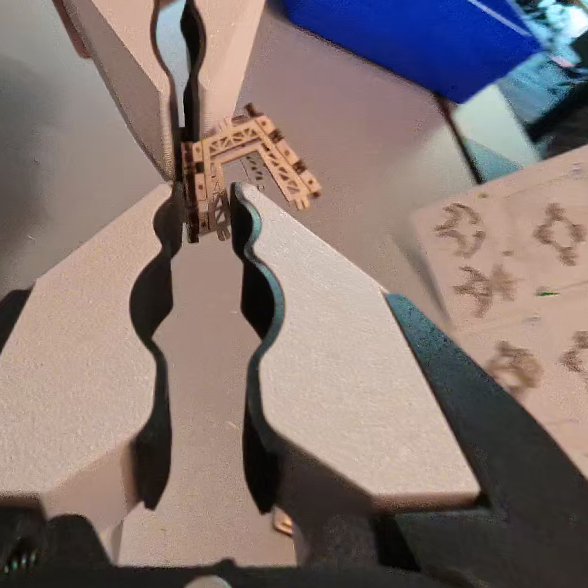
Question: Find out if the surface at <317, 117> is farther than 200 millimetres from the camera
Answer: yes

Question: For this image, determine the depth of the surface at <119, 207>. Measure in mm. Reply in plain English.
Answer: The picture puts the surface at <119, 207> at a depth of 267 millimetres.

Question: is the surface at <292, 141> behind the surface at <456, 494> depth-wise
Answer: yes

